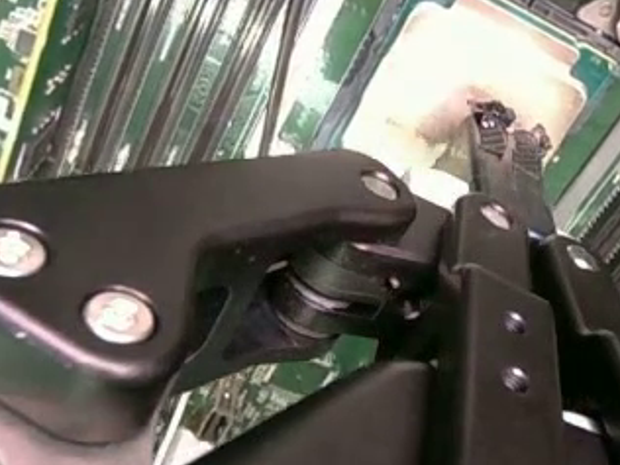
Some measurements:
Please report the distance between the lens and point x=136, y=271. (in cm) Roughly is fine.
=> Estimated at 8 cm.
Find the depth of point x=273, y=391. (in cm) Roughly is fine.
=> Estimated at 23 cm.
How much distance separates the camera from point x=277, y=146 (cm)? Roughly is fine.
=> I'd say 18 cm.
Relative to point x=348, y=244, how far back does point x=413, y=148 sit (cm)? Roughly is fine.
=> About 6 cm further away.
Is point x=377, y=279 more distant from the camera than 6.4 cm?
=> Yep.
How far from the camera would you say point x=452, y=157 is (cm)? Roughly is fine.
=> Estimated at 16 cm.
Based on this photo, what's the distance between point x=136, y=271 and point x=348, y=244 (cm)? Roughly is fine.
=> The distance is about 4 cm.
